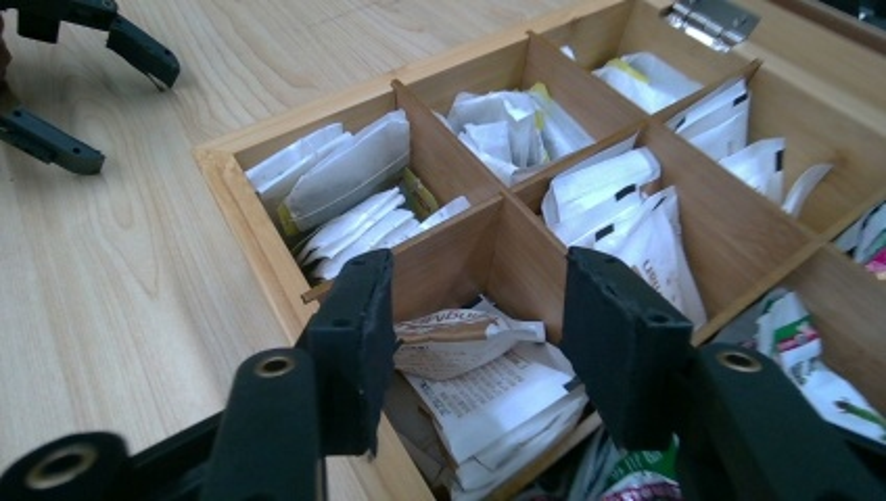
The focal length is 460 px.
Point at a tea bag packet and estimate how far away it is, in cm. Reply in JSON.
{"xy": [358, 172], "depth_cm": 17.7}
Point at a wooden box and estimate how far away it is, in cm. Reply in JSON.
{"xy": [490, 253], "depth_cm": 16.9}
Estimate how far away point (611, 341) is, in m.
0.078
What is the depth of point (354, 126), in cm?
17.8
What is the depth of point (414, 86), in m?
0.185
